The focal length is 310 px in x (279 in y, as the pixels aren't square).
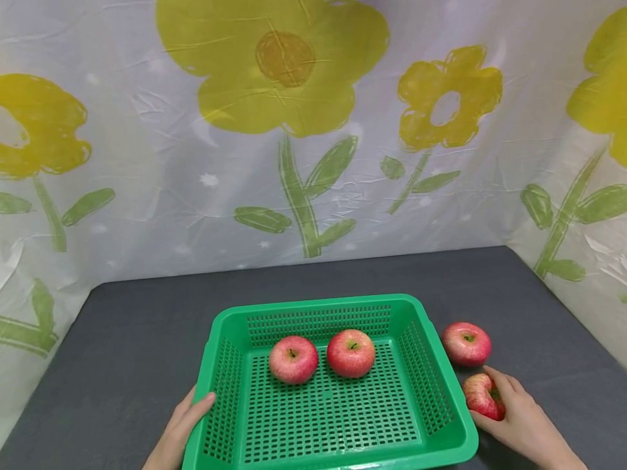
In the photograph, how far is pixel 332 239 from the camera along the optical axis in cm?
70.3

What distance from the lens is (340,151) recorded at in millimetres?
536

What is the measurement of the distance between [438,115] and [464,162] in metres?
0.132

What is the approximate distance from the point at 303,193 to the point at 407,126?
0.220 meters

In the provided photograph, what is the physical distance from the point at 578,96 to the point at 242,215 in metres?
0.645

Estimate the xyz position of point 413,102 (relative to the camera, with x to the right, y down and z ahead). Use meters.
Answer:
(0.159, -0.232, 0.487)

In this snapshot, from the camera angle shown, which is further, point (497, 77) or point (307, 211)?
point (307, 211)

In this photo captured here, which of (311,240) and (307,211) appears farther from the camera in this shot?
(311,240)

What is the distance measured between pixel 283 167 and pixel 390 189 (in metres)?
0.223

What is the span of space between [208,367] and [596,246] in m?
0.685

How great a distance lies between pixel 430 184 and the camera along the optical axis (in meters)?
0.607

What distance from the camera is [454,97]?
1.606 feet

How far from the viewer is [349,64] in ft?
1.383

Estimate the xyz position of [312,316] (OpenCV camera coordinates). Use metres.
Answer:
(-0.001, 0.161, 0.560)

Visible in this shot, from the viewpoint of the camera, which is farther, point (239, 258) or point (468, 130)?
point (239, 258)

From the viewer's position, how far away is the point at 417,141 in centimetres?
53.4

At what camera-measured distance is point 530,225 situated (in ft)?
2.321

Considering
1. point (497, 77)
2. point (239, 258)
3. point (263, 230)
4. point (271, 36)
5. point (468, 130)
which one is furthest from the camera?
point (239, 258)

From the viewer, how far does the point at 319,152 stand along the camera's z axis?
52.2cm

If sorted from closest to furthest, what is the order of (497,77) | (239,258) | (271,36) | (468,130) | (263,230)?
(271,36) < (497,77) < (468,130) < (263,230) < (239,258)

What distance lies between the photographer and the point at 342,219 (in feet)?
2.149

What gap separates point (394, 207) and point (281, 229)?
0.238m

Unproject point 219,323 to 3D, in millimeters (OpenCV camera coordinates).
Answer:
(-147, 154, 509)
